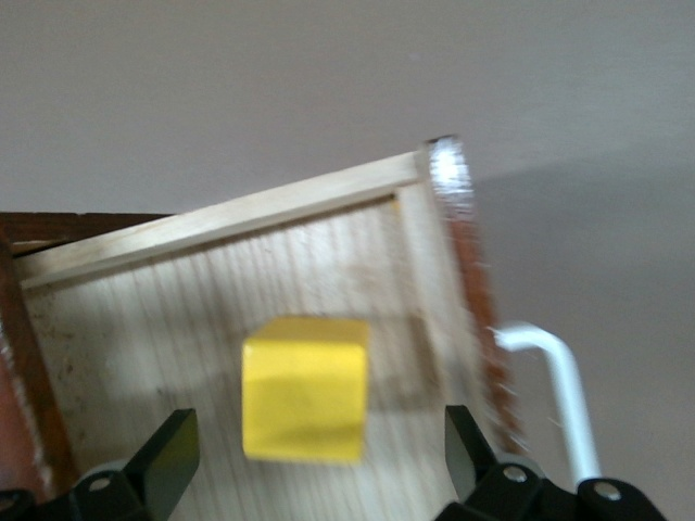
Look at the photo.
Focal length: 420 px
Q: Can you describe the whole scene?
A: A yellow block sits inside an open wooden drawer with a pale interior and a reddish-brown front that has a white handle. Black gripper fingers reach in from the bottom corners, and the background is a plain grey surface. The picture is somewhat blurry.
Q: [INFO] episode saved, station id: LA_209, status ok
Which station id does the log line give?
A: The station id is LA_209.
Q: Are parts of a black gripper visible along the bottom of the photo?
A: Yes, on both sides.
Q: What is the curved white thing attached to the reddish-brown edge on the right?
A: It looks like a handle.
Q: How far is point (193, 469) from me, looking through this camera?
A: about 14.4 centimetres
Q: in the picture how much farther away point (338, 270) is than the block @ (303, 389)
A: about 3.9 centimetres
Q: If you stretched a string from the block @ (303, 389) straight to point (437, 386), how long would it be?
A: about 6.9 centimetres
